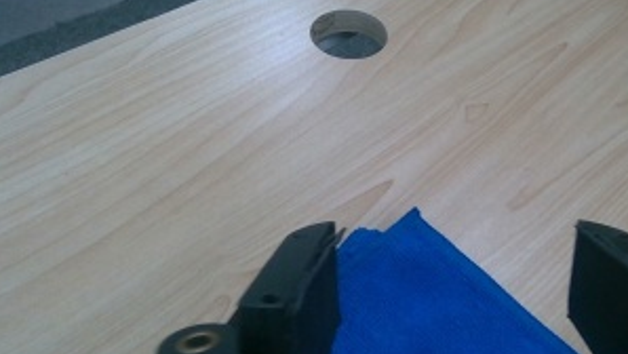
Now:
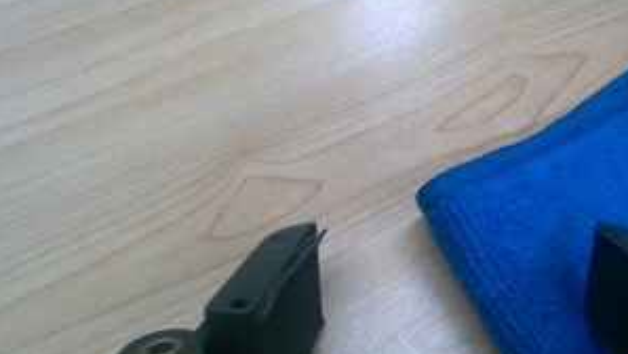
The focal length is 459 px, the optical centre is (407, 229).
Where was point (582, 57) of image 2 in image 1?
hidden
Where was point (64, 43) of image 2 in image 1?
out of view
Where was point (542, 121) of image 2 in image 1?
hidden
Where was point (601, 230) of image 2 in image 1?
on the gripper
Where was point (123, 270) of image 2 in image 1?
out of view
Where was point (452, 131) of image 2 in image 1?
out of view
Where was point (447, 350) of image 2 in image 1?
out of view
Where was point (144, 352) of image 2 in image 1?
on the gripper
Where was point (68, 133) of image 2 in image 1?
out of view
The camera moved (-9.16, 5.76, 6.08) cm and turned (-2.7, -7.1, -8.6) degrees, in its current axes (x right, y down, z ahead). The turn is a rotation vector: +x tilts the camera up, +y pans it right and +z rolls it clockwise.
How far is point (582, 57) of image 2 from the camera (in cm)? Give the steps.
Match in image 1: hidden, so can't triangulate
Depth ~ 15.2 cm
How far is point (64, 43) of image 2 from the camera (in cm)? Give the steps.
Match in image 1: out of view, so can't triangulate
Depth ~ 13.7 cm
